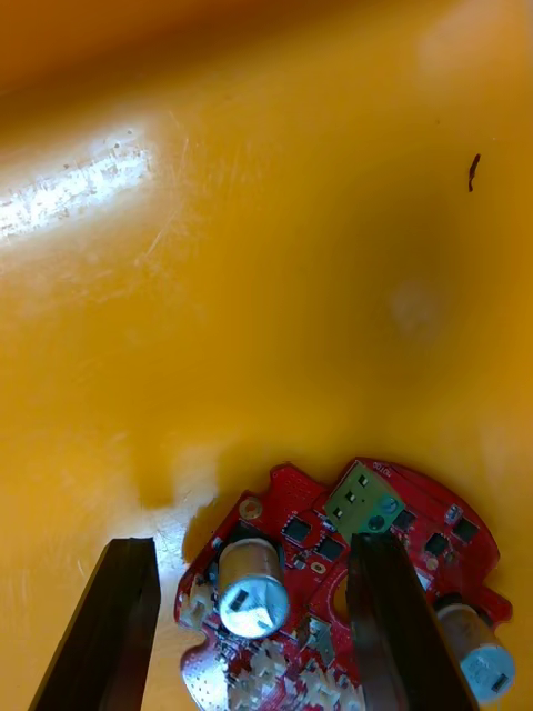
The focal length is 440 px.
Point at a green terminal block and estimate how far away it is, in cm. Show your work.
Position in the image: (361, 500)
Endpoints: (342, 534), (383, 480)
Size in the image = √((383 - 342)² + (534 - 480)²) = 68 px
Physical size ≈ 1.7 cm
Distance = focal length · physical size / size in the image = 440 · 1.7 / 68 = 11.0 cm
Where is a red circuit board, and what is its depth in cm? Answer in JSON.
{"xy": [208, 672], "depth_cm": 11.3}
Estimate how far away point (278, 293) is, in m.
0.10
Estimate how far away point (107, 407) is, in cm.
10.5
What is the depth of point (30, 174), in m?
0.09
